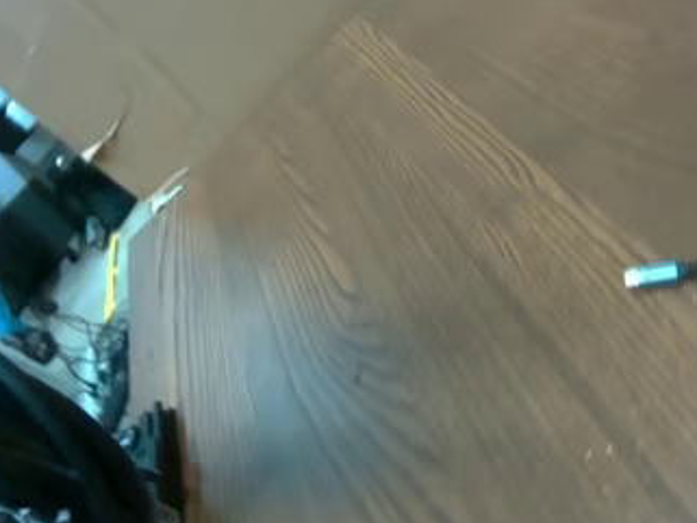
The image puts pixel column 68, row 1 at a depth of 83.3 cm.
The image puts pixel column 507, row 300 at a depth of 43.4 cm.
The image puts pixel column 37, row 176 at a depth of 378.9 cm.
The image puts pixel column 161, row 9 at a depth of 85.9 cm.
The image puts pixel column 252, row 311 at a depth of 63.8 cm.
The image puts pixel column 35, row 170 at a depth of 377.3 cm.
In the real scene, pixel column 35, row 170 and pixel column 161, row 9 are separated by 323.6 cm, point to point.
